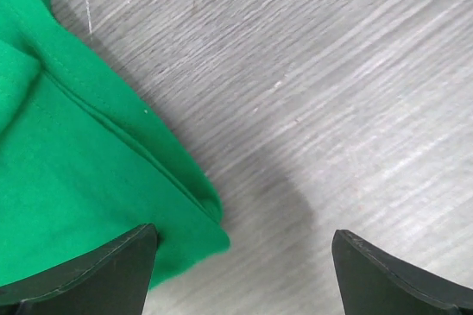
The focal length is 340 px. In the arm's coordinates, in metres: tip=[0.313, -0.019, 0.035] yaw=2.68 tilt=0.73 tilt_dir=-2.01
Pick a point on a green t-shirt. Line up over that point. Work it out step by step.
Green t-shirt: at (76, 162)
Where the gripper would land: (244, 224)
Error right in the image: about -0.083 m
Error up in the image: about 0.031 m
Image right, in the arm's axes = (cos(yaw), sin(yaw)) = (cos(2.68), sin(2.68)) = (-0.895, 0.445)
Image up, in the arm's axes = (-sin(yaw), cos(yaw)) = (-0.445, -0.895)
Move = error right * image right + error up * image up = -0.083 * (-0.895, 0.445) + 0.031 * (-0.445, -0.895) = (0.060, -0.065) m
Goal = tip + move = (0.313, -0.019) + (0.060, -0.065) = (0.373, -0.084) m
Length of the move = sqrt(0.060^2 + (-0.065)^2) = 0.088 m
Already lined up (within 0.02 m)? 0.088 >= 0.02, so no
